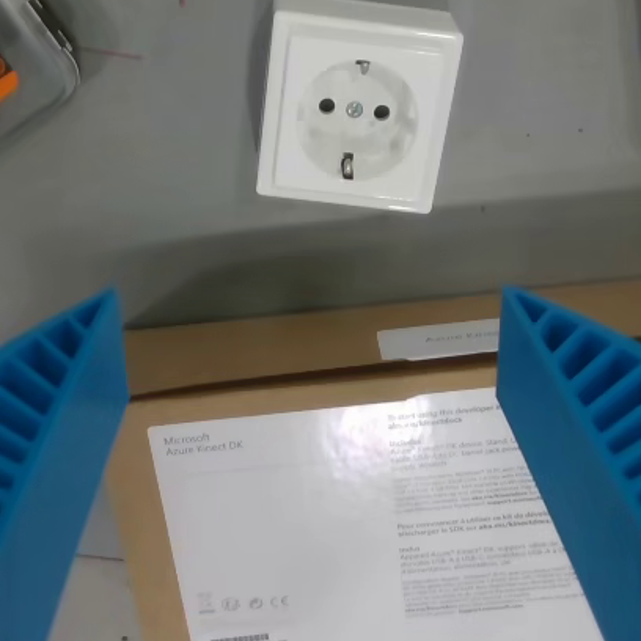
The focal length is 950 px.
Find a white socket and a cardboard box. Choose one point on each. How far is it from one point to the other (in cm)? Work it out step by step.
White socket: pixel (362, 73), depth ~ 30.9 cm
Cardboard box: pixel (212, 371), depth ~ 35.0 cm
Offset across the image ~ 11.3 cm
Depth offset = 35.0 - 30.9 = 4.1 cm
Distance = sqrt(offset across the image**2 + depth offset**2) = sqrt(11.3**2 + 4.1**2) = 12.0 cm
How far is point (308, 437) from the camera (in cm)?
34.9
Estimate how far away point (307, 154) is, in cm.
31.7
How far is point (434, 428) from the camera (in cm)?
34.8
